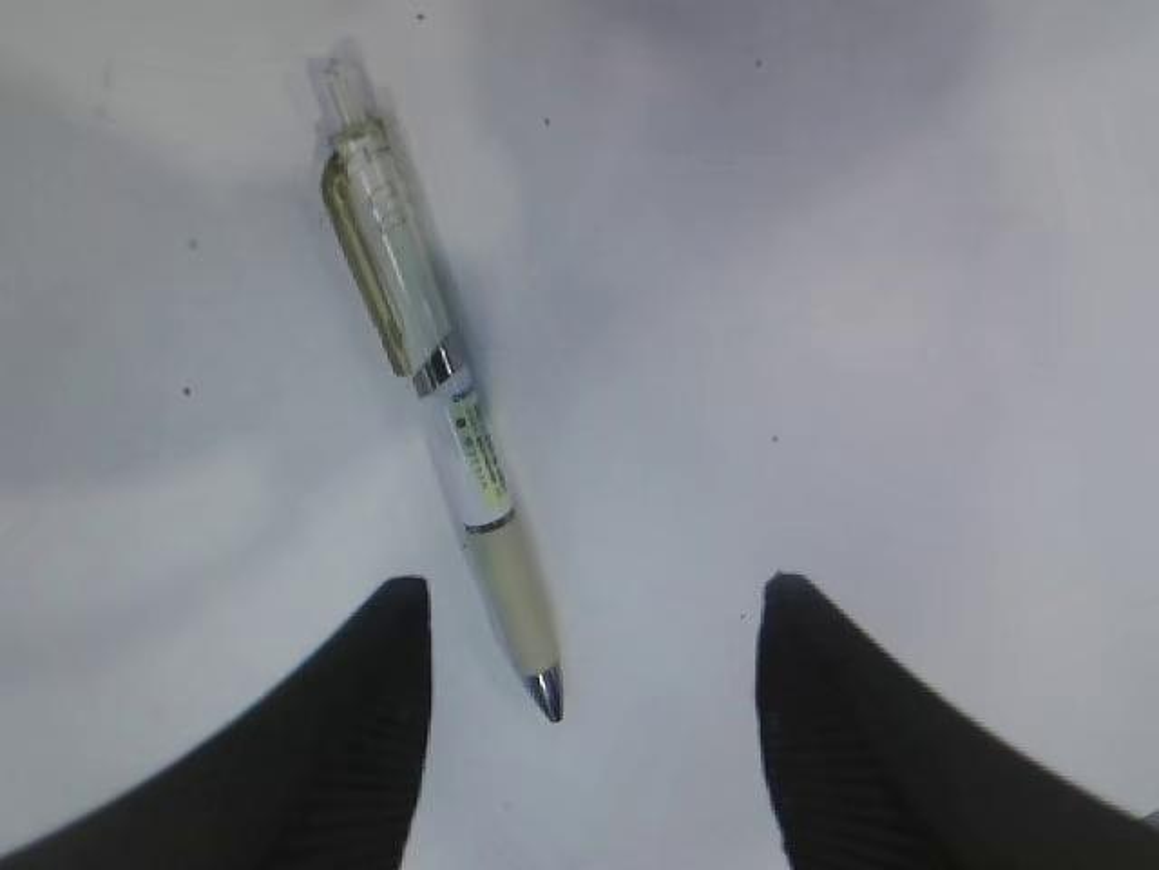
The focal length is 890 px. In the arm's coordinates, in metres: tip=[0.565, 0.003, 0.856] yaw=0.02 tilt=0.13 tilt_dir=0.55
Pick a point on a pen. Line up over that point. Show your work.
Pen: pixel (364, 189)
Spot straight below the gripper: (554, 442)
Offset right in the image ~ -0.036 m
Offset up in the image ~ 0.055 m
Image right, in the arm's axes = (cos(yaw), sin(yaw)) = (cos(0.02), sin(0.02)) = (1.000, 0.020)
Image up, in the arm's axes = (-sin(yaw), cos(yaw)) = (-0.020, 1.000)
Move = offset right * image right + offset up * image up = -0.036 * (1.000, 0.020) + 0.055 * (-0.020, 1.000) = (-0.037, 0.054) m
Goal = tip + move = (0.565, 0.003) + (-0.037, 0.054) = (0.528, 0.057) m
Distance to move = sqrt((-0.037)**2 + 0.054**2) = 0.065 m
Already lined up (within 0.02 m)? 0.065 >= 0.02, so no
